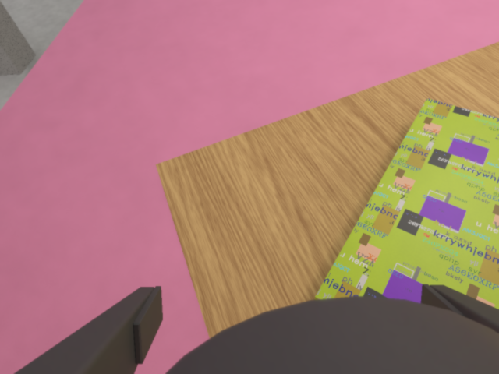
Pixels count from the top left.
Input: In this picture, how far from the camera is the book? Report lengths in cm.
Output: 20.5
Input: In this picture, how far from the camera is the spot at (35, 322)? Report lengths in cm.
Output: 21.4
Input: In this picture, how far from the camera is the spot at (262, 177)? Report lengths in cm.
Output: 26.6
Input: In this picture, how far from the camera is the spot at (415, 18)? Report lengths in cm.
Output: 38.5
